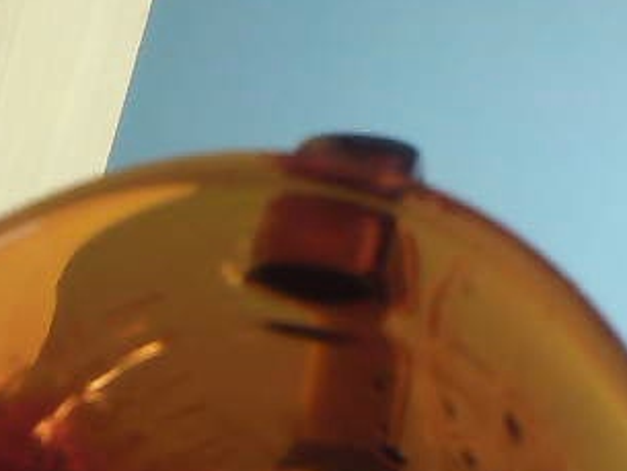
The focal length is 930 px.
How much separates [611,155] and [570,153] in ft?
0.089

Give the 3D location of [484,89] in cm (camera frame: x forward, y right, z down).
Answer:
(63.3, 11.8, -10.0)

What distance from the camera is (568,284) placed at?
609 mm

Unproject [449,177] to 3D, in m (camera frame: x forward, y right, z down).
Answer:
(0.630, 0.092, -0.039)

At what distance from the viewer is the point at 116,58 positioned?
0.648 m

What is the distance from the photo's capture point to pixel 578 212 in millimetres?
612

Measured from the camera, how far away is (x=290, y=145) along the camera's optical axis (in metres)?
0.653

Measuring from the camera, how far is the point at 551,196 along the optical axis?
616 millimetres

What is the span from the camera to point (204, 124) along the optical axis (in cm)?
66.7

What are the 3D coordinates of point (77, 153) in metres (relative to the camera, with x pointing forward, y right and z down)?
(0.624, -0.154, -0.054)

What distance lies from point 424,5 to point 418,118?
0.274 ft

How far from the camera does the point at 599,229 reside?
0.608 metres

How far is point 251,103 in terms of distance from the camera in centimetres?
66.2

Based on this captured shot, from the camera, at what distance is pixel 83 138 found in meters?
0.626
